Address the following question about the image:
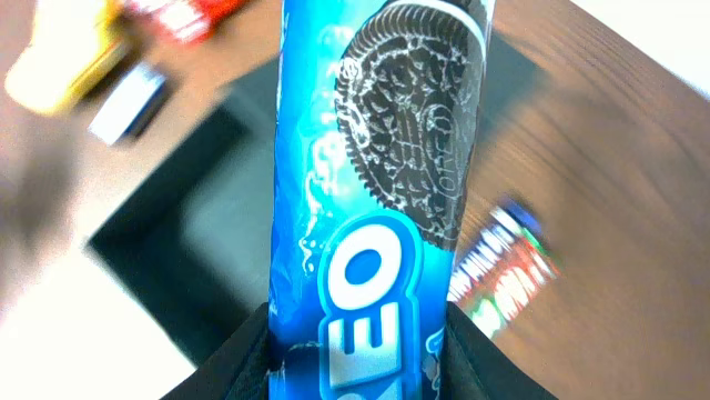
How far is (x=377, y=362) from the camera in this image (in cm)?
6.6

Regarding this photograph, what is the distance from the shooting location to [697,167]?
1.156ft

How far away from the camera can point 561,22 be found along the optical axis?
1.237 feet

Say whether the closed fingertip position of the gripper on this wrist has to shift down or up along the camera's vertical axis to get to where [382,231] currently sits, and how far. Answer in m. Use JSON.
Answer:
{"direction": "up", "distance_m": 0.029}

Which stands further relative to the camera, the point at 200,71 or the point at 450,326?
the point at 200,71

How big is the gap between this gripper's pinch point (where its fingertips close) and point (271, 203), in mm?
296

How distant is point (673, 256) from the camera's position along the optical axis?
34.5 cm

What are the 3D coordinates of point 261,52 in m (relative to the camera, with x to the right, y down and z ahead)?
(-0.100, -0.160, 0.396)

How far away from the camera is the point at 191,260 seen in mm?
378

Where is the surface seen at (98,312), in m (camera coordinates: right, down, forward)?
(-0.271, 0.122, 0.381)

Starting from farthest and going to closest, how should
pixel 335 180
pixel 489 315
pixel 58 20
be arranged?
1. pixel 58 20
2. pixel 489 315
3. pixel 335 180

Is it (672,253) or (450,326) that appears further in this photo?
(672,253)

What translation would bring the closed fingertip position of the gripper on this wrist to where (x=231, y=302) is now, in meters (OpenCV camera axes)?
(-0.124, 0.073, 0.274)

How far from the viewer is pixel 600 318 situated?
34.4 centimetres

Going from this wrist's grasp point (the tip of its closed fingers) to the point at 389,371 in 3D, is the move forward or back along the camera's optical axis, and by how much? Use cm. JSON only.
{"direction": "back", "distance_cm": 2.8}

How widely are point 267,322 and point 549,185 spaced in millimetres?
356

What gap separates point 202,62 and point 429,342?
0.42m

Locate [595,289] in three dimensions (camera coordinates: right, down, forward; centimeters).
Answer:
(23.7, 8.9, 34.7)

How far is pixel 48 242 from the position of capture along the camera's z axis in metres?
0.39

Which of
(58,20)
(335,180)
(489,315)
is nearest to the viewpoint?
(335,180)

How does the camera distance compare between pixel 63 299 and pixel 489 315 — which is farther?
pixel 63 299

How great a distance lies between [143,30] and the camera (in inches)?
16.11

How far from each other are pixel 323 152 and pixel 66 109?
0.48m

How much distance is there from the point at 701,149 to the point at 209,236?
0.51 metres

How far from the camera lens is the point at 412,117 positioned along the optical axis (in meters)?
0.07

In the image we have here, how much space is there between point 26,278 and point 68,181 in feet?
0.37

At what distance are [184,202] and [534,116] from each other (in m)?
0.38
